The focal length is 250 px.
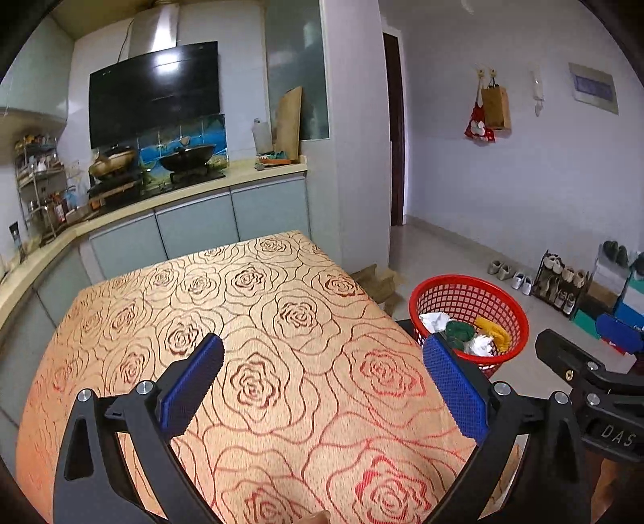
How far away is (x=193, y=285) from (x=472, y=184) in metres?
2.085

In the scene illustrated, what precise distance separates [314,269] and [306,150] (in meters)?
0.859

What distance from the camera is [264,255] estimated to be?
0.516 metres

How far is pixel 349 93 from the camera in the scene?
0.819 m

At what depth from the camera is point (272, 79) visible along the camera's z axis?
3.998 ft

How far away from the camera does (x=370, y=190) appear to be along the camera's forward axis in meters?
1.065

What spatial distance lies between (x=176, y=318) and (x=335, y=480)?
32.6cm

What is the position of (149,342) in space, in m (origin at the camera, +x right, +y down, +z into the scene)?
(-0.257, 0.110, 0.293)

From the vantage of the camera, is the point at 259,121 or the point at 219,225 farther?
the point at 259,121

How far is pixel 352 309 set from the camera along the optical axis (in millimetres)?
345

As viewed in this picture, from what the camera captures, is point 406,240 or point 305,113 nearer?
point 305,113

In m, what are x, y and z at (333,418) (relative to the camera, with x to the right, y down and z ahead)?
(0.011, 0.142, 0.204)

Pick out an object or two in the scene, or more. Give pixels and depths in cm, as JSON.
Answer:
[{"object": "kitchen counter", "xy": [193, 193], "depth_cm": 93.8}, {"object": "rose-patterned tablecloth", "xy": [257, 330], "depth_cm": 31.9}]

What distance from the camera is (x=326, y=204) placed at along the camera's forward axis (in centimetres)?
110.2

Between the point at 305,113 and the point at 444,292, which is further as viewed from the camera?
the point at 305,113

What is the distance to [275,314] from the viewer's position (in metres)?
0.347

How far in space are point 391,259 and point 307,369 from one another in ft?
5.560

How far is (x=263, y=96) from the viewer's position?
1333 mm
